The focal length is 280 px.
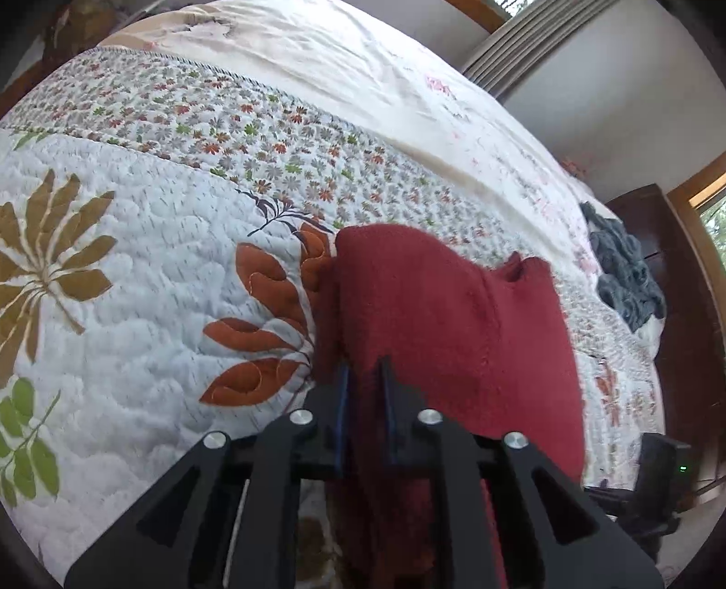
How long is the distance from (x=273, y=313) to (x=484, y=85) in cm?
163.8

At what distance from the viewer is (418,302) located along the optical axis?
14.7 centimetres

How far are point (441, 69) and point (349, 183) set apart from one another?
81.7 centimetres

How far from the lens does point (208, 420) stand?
10.0 cm

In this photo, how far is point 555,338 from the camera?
0.672ft

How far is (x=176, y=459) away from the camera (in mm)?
84

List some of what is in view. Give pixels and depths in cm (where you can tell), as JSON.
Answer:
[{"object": "quilt", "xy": [134, 280], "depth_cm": 10.2}, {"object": "cream sheet", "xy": [344, 65], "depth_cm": 36.9}, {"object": "red sweater", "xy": [435, 326], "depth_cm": 14.3}, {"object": "bed", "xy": [618, 446]}]

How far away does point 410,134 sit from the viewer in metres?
0.343

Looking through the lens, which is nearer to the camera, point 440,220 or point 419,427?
point 419,427

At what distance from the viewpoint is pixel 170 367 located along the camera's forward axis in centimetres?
10.0

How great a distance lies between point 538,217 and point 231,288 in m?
0.610

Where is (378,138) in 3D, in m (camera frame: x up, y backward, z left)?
(0.184, -0.294, -0.018)

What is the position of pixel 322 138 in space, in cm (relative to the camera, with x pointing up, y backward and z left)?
(15.2, -24.2, 3.9)

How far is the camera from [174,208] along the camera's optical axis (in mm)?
129

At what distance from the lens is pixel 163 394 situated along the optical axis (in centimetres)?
9.3

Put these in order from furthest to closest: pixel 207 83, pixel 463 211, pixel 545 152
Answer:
pixel 545 152 → pixel 463 211 → pixel 207 83

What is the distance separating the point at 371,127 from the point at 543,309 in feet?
0.911

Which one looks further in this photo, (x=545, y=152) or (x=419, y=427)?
(x=545, y=152)
